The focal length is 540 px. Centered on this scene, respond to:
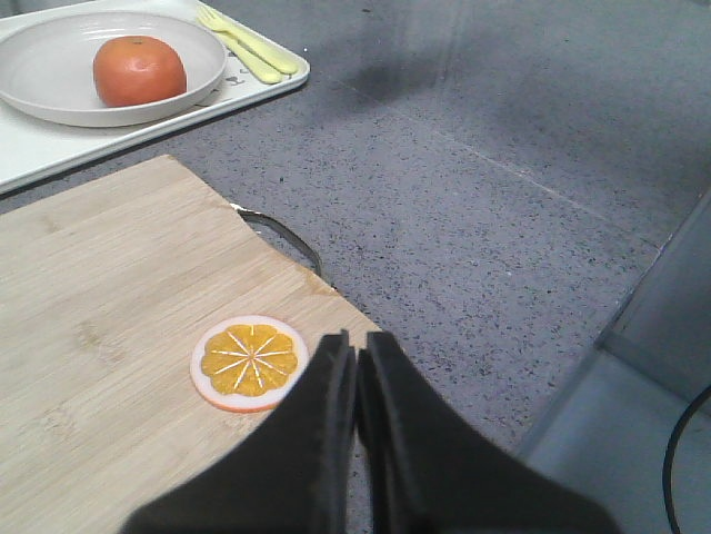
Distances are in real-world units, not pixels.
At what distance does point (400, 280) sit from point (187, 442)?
0.164 m

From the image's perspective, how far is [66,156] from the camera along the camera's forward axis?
0.394 meters

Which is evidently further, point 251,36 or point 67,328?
point 251,36

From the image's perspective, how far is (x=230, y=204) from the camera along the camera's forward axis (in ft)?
1.243

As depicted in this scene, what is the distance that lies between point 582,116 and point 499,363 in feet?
1.098

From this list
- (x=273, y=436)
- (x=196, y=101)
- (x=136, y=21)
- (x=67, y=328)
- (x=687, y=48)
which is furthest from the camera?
(x=687, y=48)

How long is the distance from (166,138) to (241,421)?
0.277m

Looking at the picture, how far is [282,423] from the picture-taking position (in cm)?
8.2

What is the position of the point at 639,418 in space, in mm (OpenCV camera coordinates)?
(666, 415, 1293)

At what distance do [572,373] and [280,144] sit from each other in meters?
0.285

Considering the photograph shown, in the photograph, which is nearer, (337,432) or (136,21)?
(337,432)

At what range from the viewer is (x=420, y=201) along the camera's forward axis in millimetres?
420

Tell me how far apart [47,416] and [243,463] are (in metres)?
0.228

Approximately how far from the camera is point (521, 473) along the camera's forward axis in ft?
0.222

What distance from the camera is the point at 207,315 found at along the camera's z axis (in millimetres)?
301

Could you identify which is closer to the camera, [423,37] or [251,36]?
[251,36]

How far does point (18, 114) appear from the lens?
0.450 metres

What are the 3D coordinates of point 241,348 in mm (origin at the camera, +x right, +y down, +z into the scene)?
(-59, 55, 281)

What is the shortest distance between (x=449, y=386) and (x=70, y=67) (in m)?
0.455

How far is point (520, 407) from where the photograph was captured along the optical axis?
29.5 centimetres

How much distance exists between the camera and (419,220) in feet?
1.321

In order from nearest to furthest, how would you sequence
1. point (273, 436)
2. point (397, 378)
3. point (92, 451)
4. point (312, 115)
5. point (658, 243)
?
point (273, 436)
point (397, 378)
point (92, 451)
point (658, 243)
point (312, 115)

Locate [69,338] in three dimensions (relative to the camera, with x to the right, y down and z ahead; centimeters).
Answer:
(-14.8, 5.0, 28.3)
